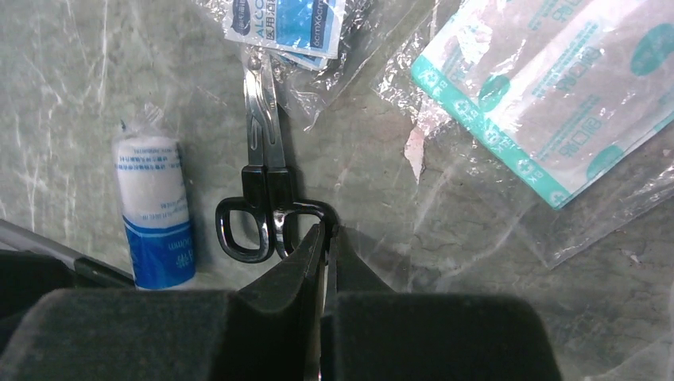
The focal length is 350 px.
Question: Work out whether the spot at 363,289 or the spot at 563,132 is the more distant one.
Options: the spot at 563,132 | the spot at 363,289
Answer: the spot at 563,132

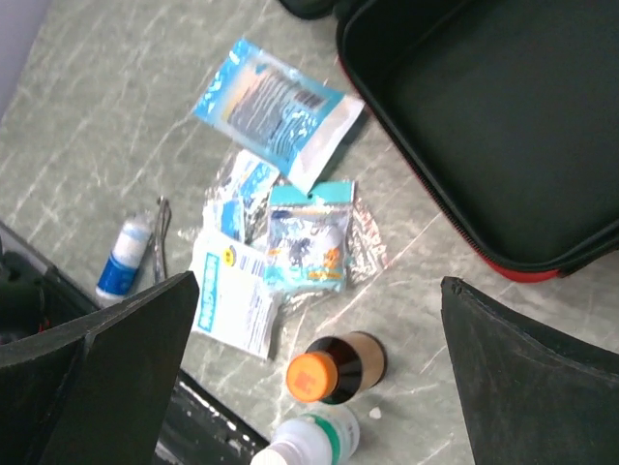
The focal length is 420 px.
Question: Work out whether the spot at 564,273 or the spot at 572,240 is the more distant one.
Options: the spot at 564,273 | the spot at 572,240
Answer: the spot at 572,240

